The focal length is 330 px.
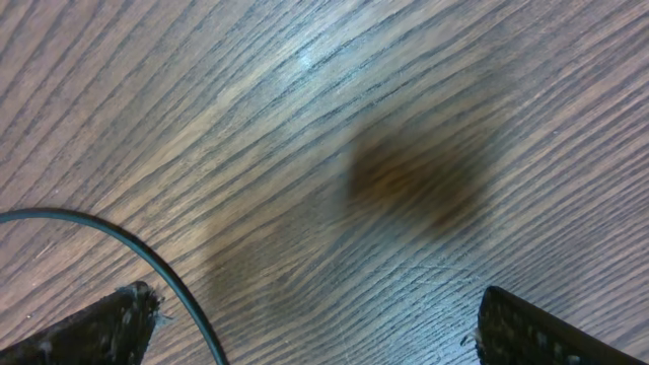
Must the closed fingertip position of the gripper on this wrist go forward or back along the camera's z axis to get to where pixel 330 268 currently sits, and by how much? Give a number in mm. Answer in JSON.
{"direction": "forward", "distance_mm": 40}

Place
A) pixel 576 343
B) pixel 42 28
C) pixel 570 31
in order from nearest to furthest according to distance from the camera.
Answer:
1. pixel 576 343
2. pixel 570 31
3. pixel 42 28

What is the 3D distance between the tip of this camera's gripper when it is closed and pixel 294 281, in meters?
0.04

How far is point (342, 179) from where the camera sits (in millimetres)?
128

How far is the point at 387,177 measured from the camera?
126 millimetres

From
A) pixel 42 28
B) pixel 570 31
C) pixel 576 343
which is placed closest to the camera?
pixel 576 343

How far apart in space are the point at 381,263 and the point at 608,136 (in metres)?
0.09

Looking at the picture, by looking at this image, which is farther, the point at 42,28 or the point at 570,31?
the point at 42,28

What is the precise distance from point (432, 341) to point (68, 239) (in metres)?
0.17

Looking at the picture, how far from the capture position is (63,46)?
13.3 cm

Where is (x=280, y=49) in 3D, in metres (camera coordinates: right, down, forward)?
(-0.015, -0.049, 0.123)

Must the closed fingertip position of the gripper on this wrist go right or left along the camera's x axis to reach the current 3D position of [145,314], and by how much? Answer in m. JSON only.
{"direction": "left", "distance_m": 0.048}

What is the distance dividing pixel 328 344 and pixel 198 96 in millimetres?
116

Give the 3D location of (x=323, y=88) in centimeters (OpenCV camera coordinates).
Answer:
(0.1, -3.5, 12.3)

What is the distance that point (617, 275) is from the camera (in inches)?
4.79

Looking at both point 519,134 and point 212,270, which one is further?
point 212,270

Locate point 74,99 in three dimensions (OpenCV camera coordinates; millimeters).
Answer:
(-103, -34, 136)

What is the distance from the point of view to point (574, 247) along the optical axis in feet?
0.40

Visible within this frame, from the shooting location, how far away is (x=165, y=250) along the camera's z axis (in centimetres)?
14.3

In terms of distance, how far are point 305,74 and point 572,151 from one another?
0.10 metres

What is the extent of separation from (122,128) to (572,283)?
18.9 cm

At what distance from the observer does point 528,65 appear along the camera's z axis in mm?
113

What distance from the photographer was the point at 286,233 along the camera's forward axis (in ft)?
0.44

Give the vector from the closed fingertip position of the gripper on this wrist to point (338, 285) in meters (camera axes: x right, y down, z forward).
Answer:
(0.007, 0.008, 0.041)

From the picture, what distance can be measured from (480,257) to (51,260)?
0.618 feet

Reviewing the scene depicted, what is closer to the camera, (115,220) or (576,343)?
(576,343)

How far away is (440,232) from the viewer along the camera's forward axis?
4.99 inches
